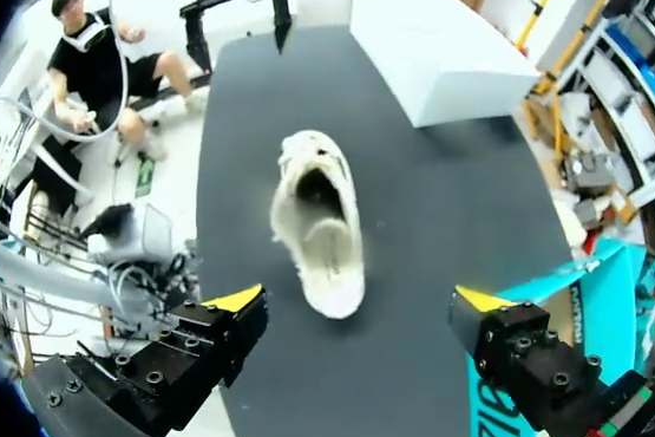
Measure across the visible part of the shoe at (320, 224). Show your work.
True size ≈ 9.6 cm
Edge pixels: (273, 230), (359, 220)
Apparent size = √((359 - 273)² + (230 - 220)²) = 87 px
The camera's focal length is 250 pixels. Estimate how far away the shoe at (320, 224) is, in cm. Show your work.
Depth = focal length · true size / apparent size = 250 · 9.6 / 87 = 27.6 cm
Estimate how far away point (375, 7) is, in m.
0.399
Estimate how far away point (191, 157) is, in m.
1.162
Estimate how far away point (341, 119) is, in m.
0.431
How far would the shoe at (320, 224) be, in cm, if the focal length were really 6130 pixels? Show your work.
Depth = focal length · true size / apparent size = 6130 · 9.6 / 87 = 676.4 cm
